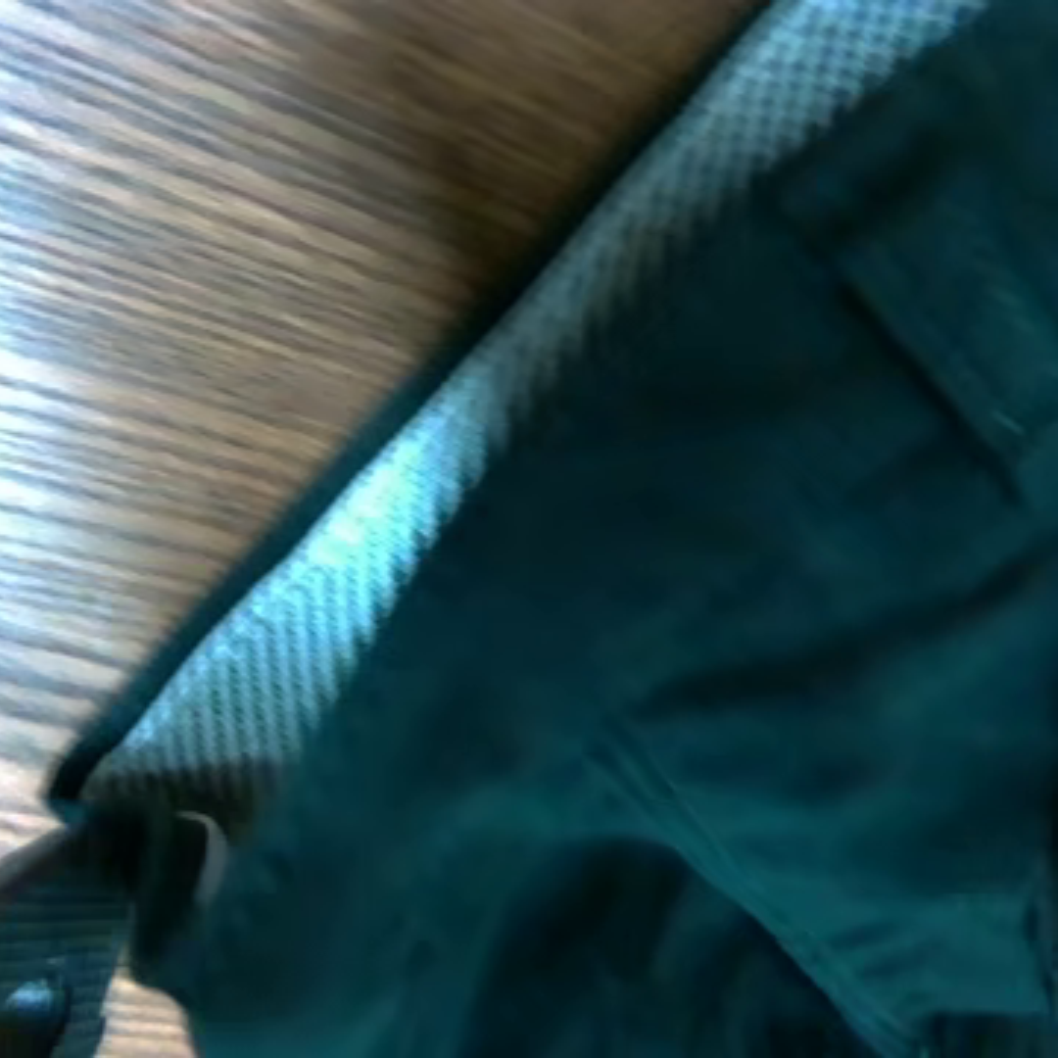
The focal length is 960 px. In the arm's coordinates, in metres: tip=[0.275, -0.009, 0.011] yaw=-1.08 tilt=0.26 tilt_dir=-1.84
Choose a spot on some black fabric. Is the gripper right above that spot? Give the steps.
Black fabric: pixel (988, 530)
Spot straight below the gripper: (547, 734)
Error right in the image ~ 0.051 m
Error up in the image ~ 0.021 m
Image right, in the arm's axes = (cos(yaw), sin(yaw)) = (cos(-1.08), sin(-1.08)) = (0.471, -0.882)
Image up, in the arm's axes = (-sin(yaw), cos(yaw)) = (0.882, 0.471)
Move = error right * image right + error up * image up = 0.051 * (0.471, -0.882) + 0.021 * (0.882, 0.471) = (0.043, -0.035) m
Goal = tip + move = (0.275, -0.009) + (0.043, -0.035) = (0.318, -0.044) m
Distance to move = sqrt(0.043**2 + (-0.035)**2) = 0.055 m
Lined up (within 0.02 m)? 0.055 >= 0.02, so no
